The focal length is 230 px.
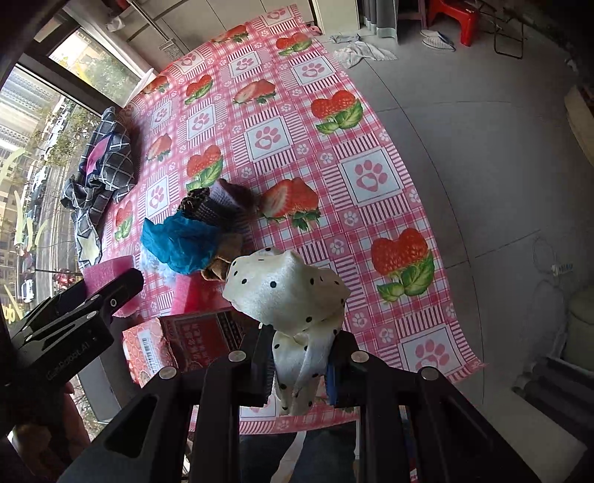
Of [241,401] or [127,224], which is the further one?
[127,224]

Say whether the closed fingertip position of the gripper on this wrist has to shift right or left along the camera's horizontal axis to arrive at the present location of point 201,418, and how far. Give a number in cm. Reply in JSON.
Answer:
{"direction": "left", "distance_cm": 2.8}

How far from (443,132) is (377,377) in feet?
3.720

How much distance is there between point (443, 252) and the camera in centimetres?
75.8

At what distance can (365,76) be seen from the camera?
0.907 meters

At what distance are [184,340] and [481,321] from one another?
39.24 inches

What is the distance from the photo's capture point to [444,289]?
0.815 ft

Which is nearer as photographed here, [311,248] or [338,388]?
[338,388]

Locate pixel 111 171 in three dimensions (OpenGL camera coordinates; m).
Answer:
(-0.427, 0.189, -0.363)

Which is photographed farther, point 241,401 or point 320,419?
point 320,419

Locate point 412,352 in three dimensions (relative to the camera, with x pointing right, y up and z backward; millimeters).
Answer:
(140, -122, -242)

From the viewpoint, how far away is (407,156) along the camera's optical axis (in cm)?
82.6

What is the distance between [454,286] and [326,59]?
2.779 ft

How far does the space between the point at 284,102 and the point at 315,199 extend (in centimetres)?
19.9

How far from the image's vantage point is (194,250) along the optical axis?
0.254m

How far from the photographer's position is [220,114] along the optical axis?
1.209 feet

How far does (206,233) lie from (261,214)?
0.087 m

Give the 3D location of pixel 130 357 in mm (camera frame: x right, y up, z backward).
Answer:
(-182, -111, -178)

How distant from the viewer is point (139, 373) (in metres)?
0.171

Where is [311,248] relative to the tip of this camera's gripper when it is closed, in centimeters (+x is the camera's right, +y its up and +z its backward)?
(1.4, 4.4, -16.9)

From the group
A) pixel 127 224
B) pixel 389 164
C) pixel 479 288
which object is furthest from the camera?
pixel 479 288

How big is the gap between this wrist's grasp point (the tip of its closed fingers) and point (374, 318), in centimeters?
17.4

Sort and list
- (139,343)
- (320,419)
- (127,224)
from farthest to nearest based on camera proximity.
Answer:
(127,224), (320,419), (139,343)

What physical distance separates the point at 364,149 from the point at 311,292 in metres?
0.278

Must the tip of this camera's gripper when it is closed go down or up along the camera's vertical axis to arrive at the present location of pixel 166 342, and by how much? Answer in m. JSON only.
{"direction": "down", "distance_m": 0.041}

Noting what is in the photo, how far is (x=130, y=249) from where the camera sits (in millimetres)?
387

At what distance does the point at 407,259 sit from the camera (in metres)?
0.266
